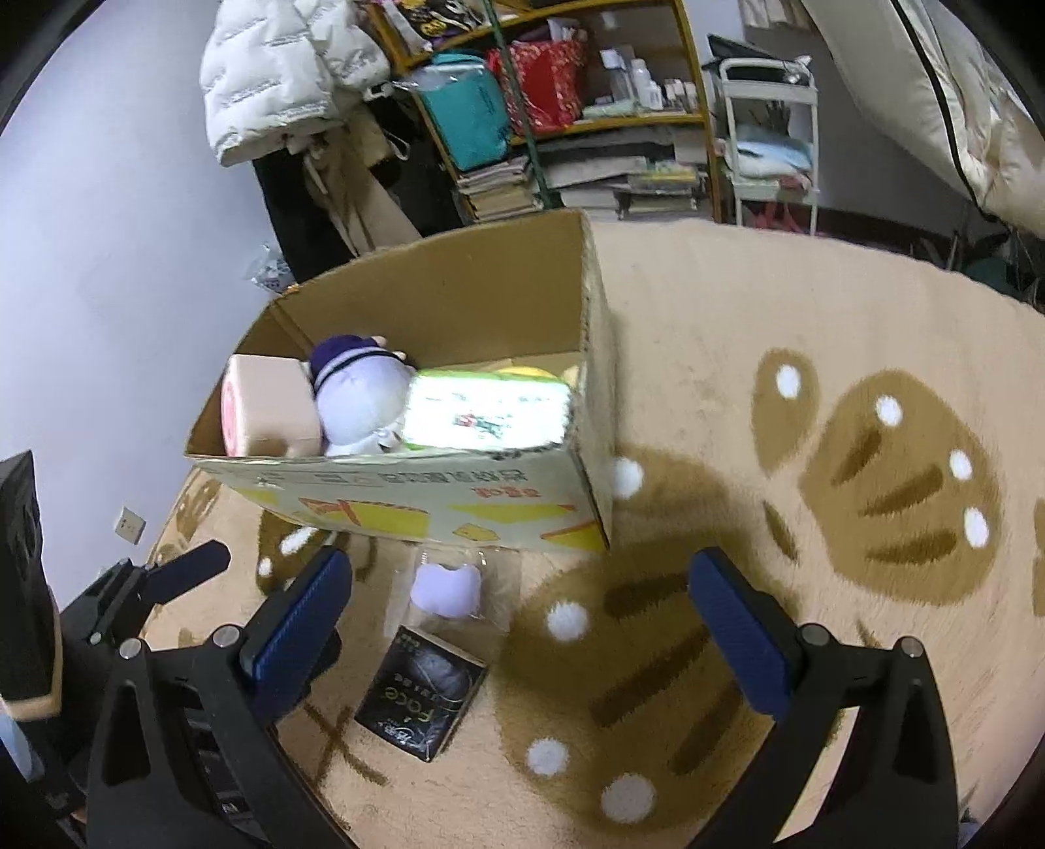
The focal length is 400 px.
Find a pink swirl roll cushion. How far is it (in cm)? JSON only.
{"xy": [268, 405], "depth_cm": 19.0}
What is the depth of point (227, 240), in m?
0.877
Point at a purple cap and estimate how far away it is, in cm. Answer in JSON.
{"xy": [339, 351], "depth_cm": 23.8}
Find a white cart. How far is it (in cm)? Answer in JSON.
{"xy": [765, 138], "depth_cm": 58.7}
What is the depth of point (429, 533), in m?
0.211
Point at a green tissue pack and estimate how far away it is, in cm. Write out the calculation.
Location: (484, 412)
Edges: (405, 412), (570, 408)
Apparent size = √((570 - 405)² + (412 - 408)²) = 165 px
Actual size ≈ 5.4 cm
Depth = focal length × actual size / apparent size = 400 × 5.4 / 165 = 13.1 cm
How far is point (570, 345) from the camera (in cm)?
27.0
